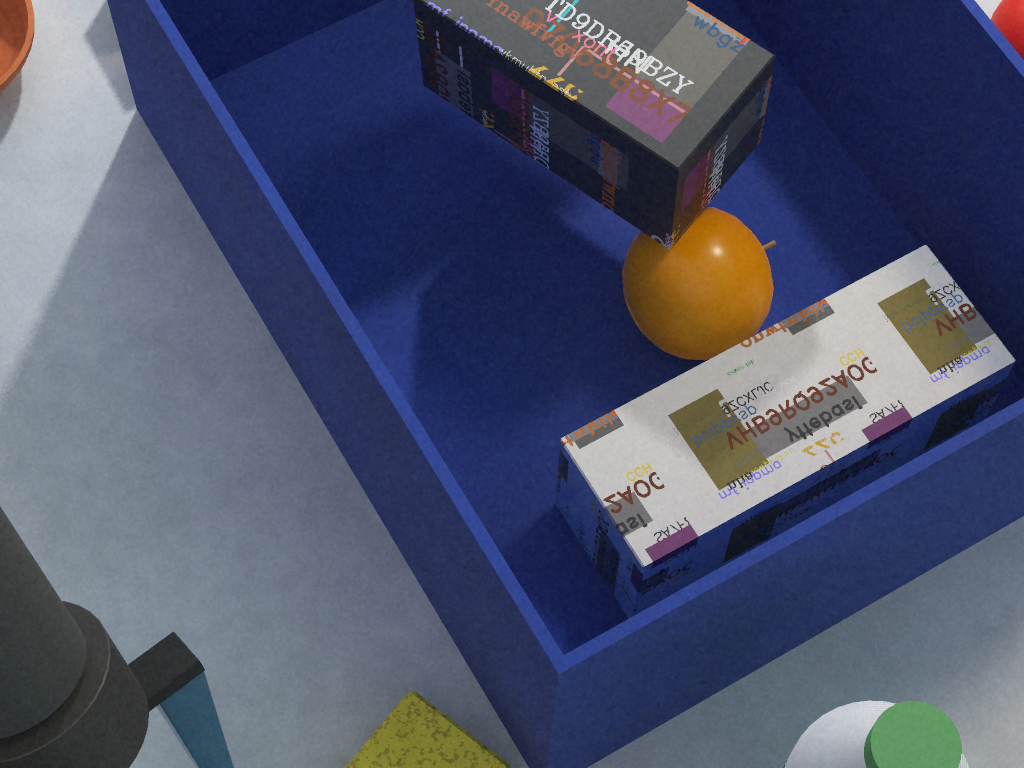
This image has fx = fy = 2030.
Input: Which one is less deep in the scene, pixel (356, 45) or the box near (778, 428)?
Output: Should be the box near (778, 428).
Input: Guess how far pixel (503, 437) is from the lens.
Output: About 94.2 cm.
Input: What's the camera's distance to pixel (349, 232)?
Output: Maybe 98.7 cm.
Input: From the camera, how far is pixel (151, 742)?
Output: The camera is 88.0 cm from pixel (151, 742).
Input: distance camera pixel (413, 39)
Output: 103.6 cm from the camera.
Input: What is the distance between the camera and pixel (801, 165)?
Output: The depth is 100.8 cm.
